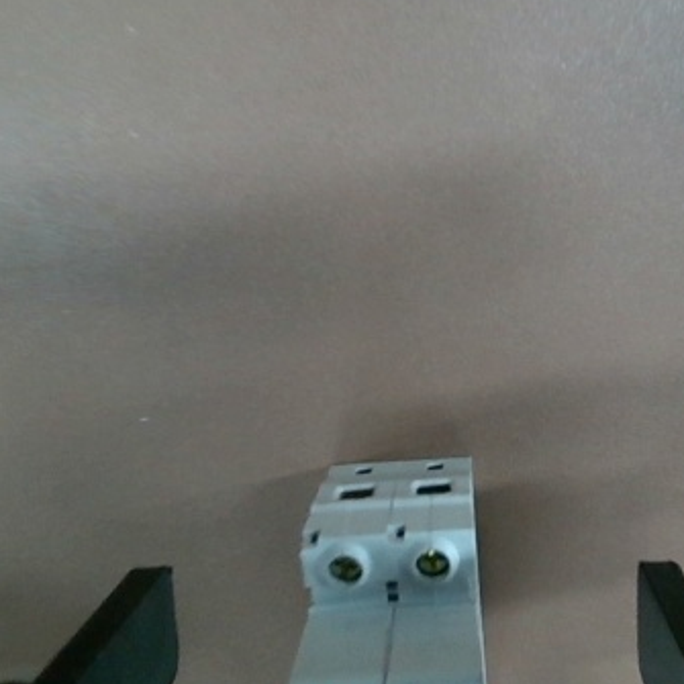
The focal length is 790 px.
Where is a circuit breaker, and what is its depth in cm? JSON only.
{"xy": [388, 642], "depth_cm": 15.5}
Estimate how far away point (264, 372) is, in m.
0.196
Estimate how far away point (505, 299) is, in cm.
19.2
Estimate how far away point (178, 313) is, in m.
0.193
